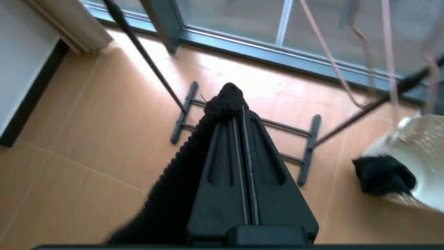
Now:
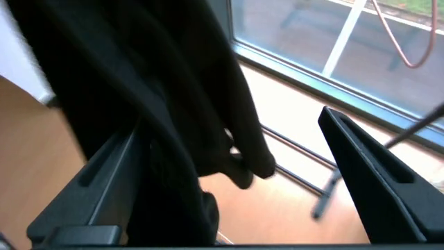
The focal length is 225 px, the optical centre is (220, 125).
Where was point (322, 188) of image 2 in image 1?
[302, 158]
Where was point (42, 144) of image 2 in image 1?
[14, 186]
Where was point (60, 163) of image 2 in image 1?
[41, 200]
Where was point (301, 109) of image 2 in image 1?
[267, 85]
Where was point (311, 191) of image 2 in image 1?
[292, 162]
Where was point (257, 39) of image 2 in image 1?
[209, 22]
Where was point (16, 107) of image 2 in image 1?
out of view
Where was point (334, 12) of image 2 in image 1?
out of view
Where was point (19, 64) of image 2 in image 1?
out of view
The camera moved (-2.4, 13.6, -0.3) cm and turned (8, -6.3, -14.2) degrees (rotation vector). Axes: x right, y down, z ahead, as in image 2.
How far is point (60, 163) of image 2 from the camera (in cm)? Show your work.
Same point in image 1: (41, 200)
Lens distortion: small
Without the rotation = (41, 200) rotated by (-8, 6.3, 14.2) degrees = (56, 186)
Disparity in y = 186 - 163 = 23 px
Pixels from centre = 186 - 125 = 61 px
Depth = (focal length * move down - pixels from centre * move ahead) / disparity = (225 * 13.6 - 61 * (-0.3)) / 23 = (3060 - (-18.3)) / 23 = 3078.3 / 23 = 133.8 cm
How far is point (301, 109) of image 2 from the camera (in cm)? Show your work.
Same point in image 1: (267, 85)
Lens distortion: small
Without the rotation = (267, 85) rotated by (-8, 6.3, 14.2) degrees = (297, 132)
Disparity in y = 132 - 109 = 23 px
Pixels from centre = 132 - 125 = 7 px
Depth = (focal length * move down - pixels from centre * move ahead) / disparity = (225 * 13.6 - 7 * (-0.3)) / 23 = (3060 - (-2.1)) / 23 = 3062.1 / 23 = 133.1 cm
